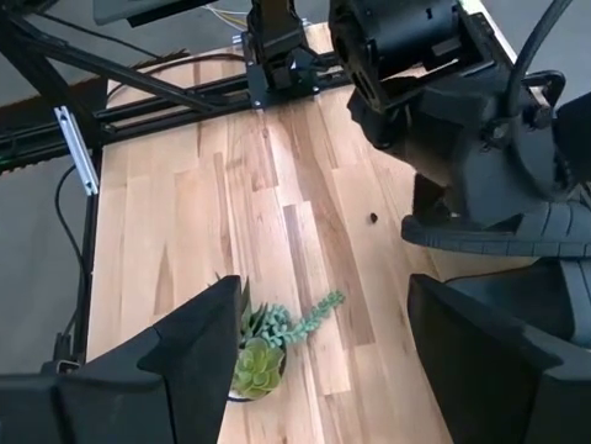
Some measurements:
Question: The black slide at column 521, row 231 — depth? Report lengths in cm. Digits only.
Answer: 42.3

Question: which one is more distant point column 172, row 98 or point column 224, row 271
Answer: point column 172, row 98

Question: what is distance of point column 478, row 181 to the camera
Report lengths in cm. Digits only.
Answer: 22.4

